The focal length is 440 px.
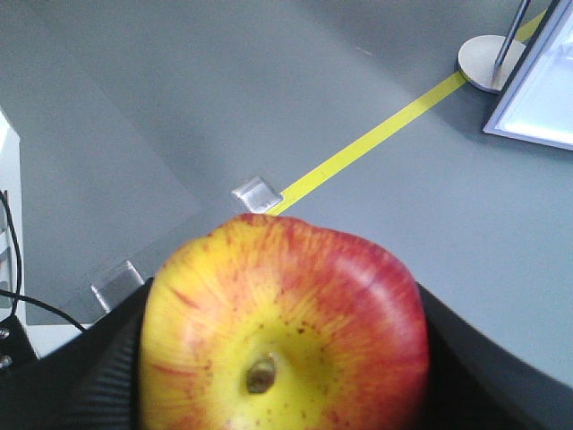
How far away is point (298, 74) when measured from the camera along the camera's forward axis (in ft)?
5.093

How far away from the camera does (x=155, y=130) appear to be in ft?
4.654

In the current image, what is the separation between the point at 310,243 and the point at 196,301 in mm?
27

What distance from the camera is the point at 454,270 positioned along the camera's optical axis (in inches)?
46.13

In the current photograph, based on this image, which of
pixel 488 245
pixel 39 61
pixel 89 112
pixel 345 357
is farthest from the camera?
pixel 39 61

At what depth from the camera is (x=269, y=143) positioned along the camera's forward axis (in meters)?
1.393

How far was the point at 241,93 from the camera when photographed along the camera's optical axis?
150.3cm

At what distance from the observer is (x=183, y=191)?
1.301m

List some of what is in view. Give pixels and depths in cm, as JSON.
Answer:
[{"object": "apple", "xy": [296, 296], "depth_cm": 9.4}]

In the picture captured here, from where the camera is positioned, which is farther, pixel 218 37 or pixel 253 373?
pixel 218 37

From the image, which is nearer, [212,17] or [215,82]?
[215,82]

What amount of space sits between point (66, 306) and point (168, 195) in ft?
1.279

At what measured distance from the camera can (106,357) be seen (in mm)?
79

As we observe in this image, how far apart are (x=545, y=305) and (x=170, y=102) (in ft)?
4.086

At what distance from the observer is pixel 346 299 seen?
0.094 m

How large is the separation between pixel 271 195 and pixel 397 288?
120.1 centimetres

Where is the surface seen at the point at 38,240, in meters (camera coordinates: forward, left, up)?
(1.217, 0.677, -0.108)

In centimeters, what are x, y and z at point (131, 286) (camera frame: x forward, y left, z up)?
(115.8, 40.4, -22.2)
